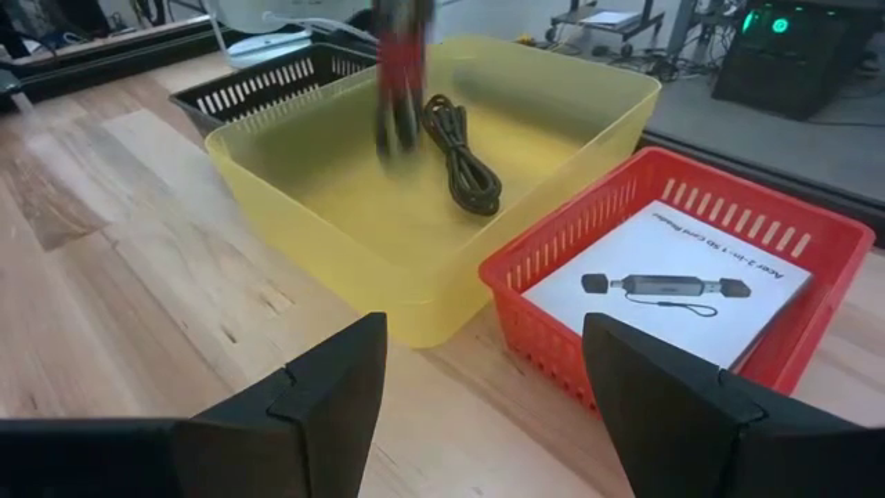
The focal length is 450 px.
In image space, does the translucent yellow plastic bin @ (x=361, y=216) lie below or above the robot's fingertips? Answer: The translucent yellow plastic bin @ (x=361, y=216) appears above the robot's fingertips in the image.
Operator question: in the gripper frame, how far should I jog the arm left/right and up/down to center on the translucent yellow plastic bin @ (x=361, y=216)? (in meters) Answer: You'd move 0.069 meters to the left and 0.032 meters down.
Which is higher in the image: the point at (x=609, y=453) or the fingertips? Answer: In the image, the fingertips appear higher than the point at (x=609, y=453).
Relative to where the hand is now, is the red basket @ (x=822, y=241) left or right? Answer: That's right.
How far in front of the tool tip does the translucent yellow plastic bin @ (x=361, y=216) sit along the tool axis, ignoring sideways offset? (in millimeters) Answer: Approximately 207 millimeters.
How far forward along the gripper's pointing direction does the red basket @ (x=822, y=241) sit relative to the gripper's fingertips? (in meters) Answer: Around 0.112 meters to go.
